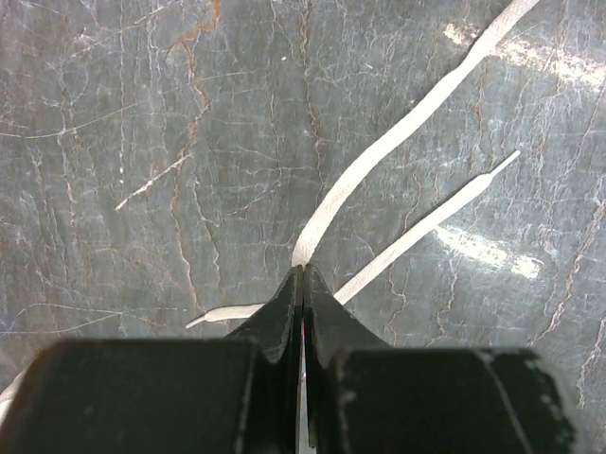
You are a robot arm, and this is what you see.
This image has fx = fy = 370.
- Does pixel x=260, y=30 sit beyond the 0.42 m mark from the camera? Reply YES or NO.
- NO
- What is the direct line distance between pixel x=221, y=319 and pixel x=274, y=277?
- 0.050 m
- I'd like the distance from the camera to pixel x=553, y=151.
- 0.182 m
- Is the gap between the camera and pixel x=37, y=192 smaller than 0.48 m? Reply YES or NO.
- YES
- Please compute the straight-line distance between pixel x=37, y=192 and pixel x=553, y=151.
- 0.311 m
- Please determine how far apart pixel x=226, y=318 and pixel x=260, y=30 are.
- 0.173 m
